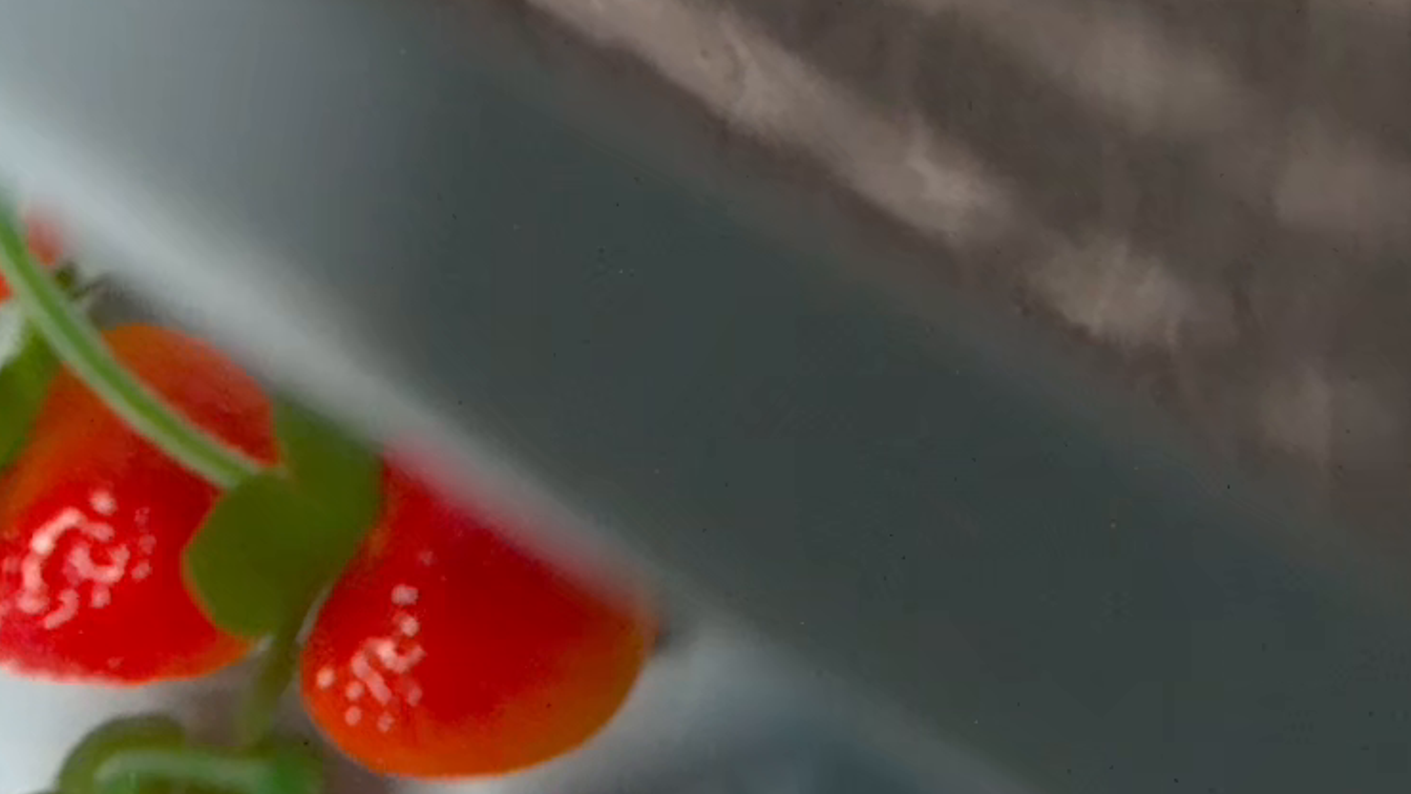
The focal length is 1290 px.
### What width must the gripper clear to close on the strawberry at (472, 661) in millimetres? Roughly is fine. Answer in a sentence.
Width-wise, the strawberry at (472, 661) comes in at 20 mm.

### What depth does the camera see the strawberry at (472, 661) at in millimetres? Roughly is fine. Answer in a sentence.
The z-distance from the camera to the strawberry at (472, 661) is 84 mm.

